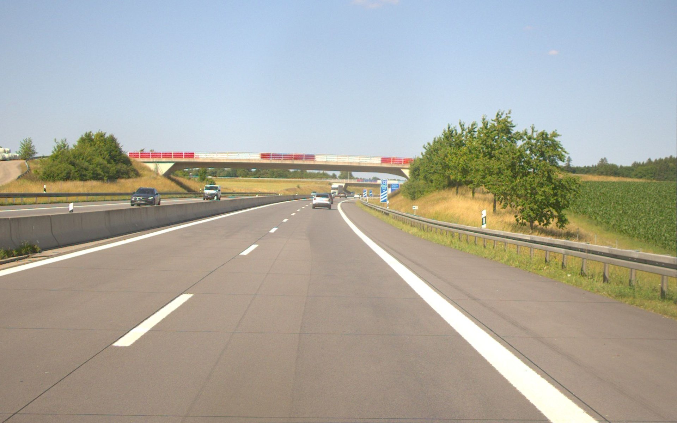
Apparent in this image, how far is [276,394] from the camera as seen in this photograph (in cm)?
920

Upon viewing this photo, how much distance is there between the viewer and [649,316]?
16.0 meters

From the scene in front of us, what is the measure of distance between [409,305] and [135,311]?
3.99m

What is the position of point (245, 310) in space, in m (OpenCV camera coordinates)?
(-1.16, 1.31, 15.43)

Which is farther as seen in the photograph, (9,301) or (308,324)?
(9,301)

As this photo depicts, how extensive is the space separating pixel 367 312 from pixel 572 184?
61428mm

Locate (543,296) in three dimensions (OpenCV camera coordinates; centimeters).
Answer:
(327, 139, 1901)

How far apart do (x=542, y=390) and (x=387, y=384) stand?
129 cm

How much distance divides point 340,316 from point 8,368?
219 inches

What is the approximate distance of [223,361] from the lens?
10827 mm

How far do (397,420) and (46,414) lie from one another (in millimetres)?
2394

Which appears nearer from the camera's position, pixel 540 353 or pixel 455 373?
pixel 455 373

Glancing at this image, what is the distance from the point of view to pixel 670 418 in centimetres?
843

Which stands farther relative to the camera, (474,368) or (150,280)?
(150,280)

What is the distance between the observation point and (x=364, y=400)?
8975 mm

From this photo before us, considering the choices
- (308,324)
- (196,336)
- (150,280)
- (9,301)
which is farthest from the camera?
(150,280)

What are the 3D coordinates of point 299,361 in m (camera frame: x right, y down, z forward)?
(-0.33, 1.39, 10.98)

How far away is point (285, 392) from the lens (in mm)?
9191

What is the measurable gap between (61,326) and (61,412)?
16.9ft

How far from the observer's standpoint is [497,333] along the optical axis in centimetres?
1351

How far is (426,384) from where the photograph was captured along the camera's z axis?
979 centimetres

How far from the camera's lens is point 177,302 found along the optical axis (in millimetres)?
16229

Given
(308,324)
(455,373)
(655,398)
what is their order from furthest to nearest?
(308,324) > (455,373) > (655,398)
